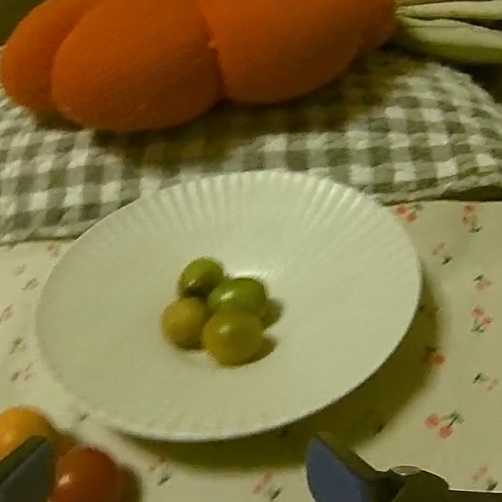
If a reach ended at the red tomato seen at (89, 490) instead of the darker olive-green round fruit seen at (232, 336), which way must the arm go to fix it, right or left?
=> Right.
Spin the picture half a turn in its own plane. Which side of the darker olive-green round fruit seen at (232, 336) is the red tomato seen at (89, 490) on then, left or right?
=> Right.
